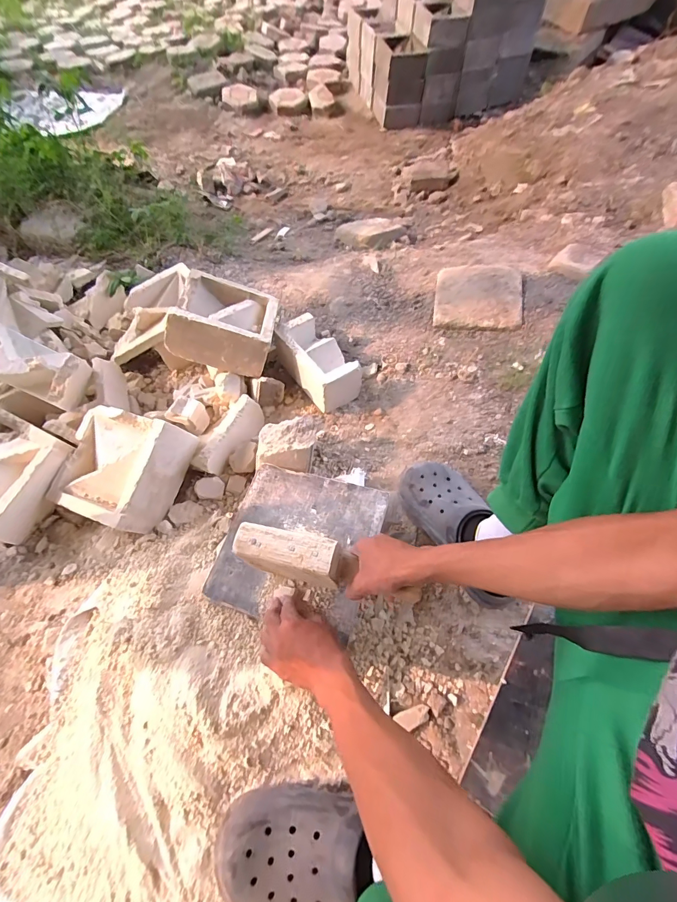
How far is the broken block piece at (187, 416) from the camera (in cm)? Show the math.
Edge pixels: (171, 405), (209, 424)
True size: about 9.0 cm
Size in the image = sqrt((209 - 171)^2 + (424 - 405)^2) = 42 px
Focal length: about 380 px
Depth = focal length * true size / size in the image = 380 * 9.0 / 42 = 81.4 cm
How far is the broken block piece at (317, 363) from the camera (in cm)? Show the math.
Edge pixels: (281, 323), (349, 404)
True size: about 23.4 cm
Size in the image = sqrt((349 - 281)^2 + (404 - 323)^2) = 106 px
Depth = focal length * true size / size in the image = 380 * 23.4 / 106 = 83.9 cm
